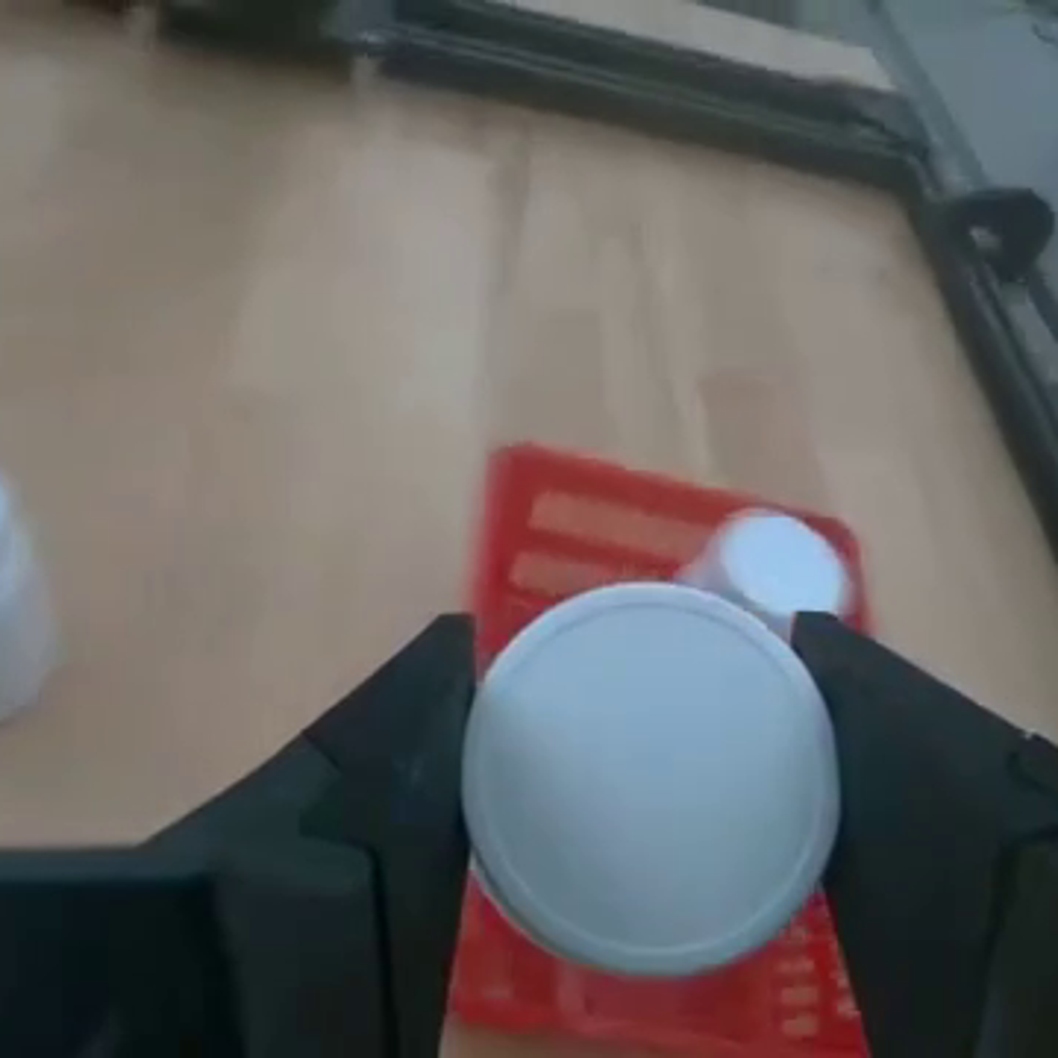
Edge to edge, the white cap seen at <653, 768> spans 3.4 cm.
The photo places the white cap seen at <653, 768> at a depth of 8.6 cm.
